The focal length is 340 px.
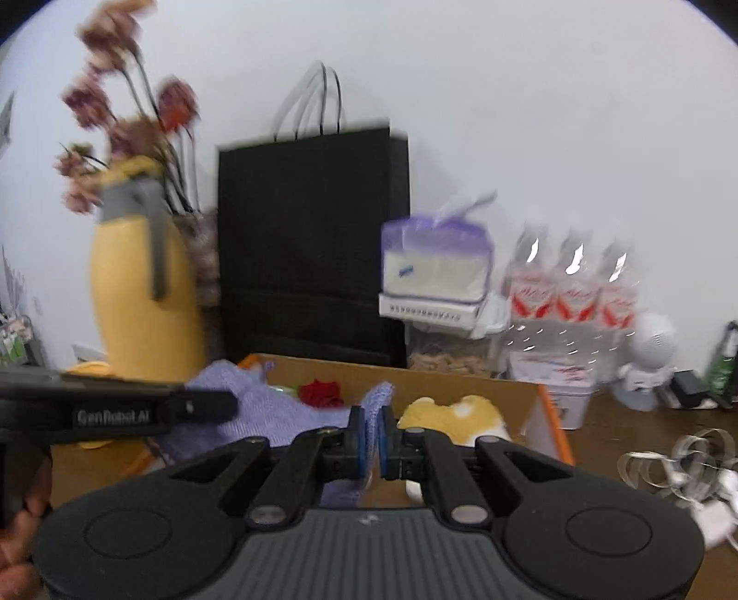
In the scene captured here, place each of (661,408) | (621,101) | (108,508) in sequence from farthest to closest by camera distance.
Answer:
(661,408) > (621,101) > (108,508)

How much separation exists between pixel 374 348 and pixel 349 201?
0.17 m

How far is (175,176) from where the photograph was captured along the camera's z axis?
0.37 metres

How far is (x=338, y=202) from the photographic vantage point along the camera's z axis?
359mm

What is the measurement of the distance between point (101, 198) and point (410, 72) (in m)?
0.42

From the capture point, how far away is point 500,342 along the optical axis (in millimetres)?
410

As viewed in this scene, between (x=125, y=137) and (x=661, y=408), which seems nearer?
(x=125, y=137)

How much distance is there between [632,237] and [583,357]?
0.18m

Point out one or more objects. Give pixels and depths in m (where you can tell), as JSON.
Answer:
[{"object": "tall yellow flask", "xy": [142, 295], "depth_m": 0.305}, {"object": "purple woven cloth", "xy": [258, 415]}, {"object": "purple-and-white pack", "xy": [433, 267], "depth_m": 0.307}, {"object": "black paper bag", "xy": [313, 240], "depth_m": 0.385}, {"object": "yellow plush", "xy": [452, 413], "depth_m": 0.313}, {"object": "open cardboard box", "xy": [415, 374], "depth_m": 0.353}]

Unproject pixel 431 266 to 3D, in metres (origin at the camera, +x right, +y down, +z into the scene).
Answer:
(0.055, -0.059, 0.307)

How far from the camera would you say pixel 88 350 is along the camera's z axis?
0.87 m

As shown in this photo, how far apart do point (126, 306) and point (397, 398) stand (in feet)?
1.03

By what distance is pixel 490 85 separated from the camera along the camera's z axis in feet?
1.12

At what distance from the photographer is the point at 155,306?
1.042ft

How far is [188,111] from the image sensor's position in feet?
0.92

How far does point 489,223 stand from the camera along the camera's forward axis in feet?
1.37

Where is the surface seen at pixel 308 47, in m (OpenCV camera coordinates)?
(-0.094, -0.421, 0.375)

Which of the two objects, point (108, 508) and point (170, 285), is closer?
point (108, 508)
